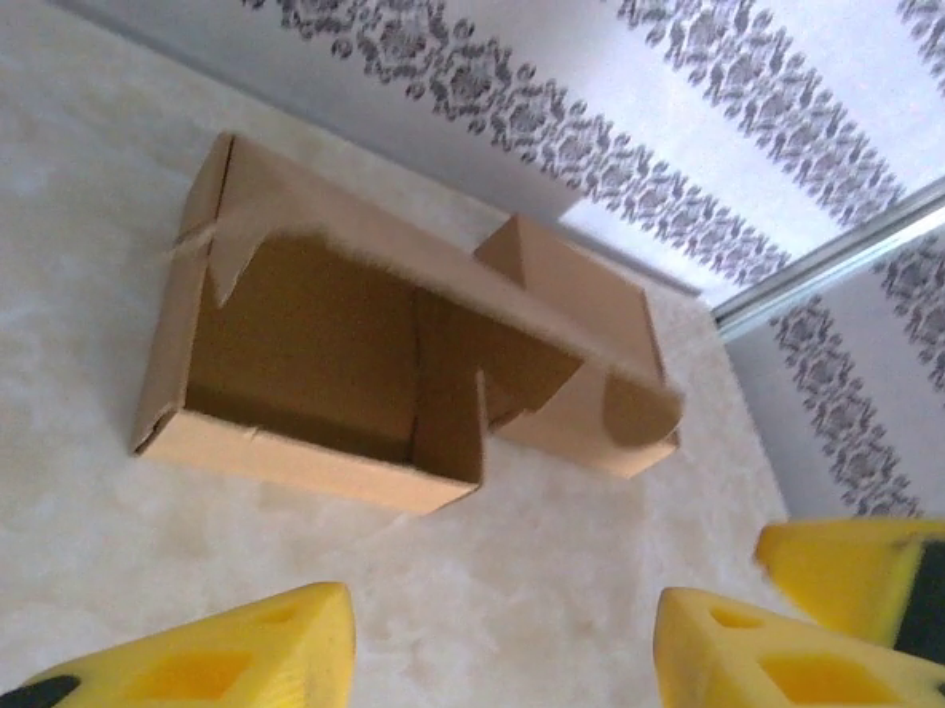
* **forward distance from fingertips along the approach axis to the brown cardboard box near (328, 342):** 26 centimeters
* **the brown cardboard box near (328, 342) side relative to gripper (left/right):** Left
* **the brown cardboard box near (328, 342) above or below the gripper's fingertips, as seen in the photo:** Above
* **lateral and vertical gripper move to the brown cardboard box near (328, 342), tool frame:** Left 10 centimeters; down 6 centimeters
